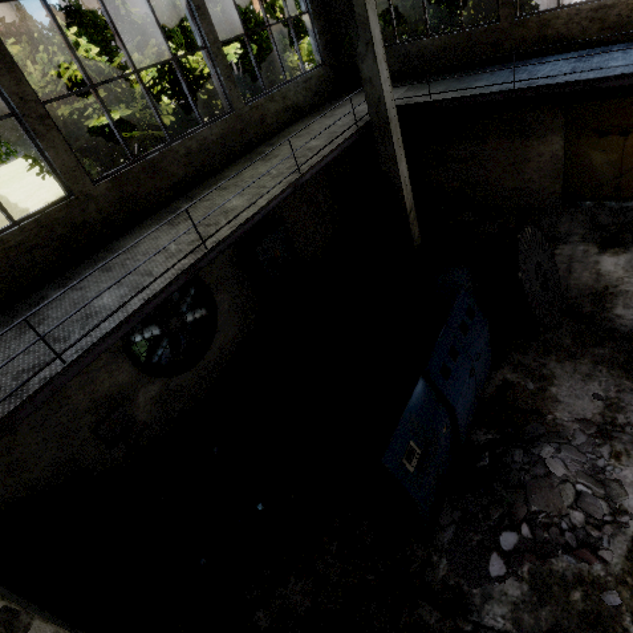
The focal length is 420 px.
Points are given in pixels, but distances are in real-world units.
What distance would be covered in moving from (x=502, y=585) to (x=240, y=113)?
32.9 feet

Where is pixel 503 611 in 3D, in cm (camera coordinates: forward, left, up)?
(528, -236, -364)

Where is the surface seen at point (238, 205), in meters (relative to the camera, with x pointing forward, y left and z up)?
(7.45, 1.31, 1.97)

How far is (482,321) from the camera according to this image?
7.50m

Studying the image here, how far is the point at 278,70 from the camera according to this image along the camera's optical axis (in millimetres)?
21335

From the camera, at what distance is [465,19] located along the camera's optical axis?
1263 centimetres

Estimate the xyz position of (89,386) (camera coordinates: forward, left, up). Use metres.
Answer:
(7.87, 3.85, -1.17)

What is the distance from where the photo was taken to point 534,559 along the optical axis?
5.54 meters

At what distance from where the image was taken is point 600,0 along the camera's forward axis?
834 cm

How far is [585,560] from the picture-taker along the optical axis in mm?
5324

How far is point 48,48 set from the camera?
489 inches

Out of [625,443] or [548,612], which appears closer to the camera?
[548,612]

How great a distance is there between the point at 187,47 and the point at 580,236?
44.0 feet

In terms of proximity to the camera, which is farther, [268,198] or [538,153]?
[538,153]

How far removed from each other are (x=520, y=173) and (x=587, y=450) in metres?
8.38

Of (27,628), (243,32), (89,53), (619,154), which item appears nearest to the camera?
(27,628)

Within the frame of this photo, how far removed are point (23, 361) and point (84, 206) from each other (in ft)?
10.2

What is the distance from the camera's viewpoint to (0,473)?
23.0 feet

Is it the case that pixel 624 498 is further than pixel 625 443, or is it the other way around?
pixel 625 443

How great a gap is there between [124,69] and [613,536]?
17888mm

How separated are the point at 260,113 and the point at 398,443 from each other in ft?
27.3

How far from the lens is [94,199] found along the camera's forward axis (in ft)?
24.5

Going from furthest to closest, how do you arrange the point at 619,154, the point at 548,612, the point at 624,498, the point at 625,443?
the point at 619,154 > the point at 625,443 > the point at 624,498 > the point at 548,612
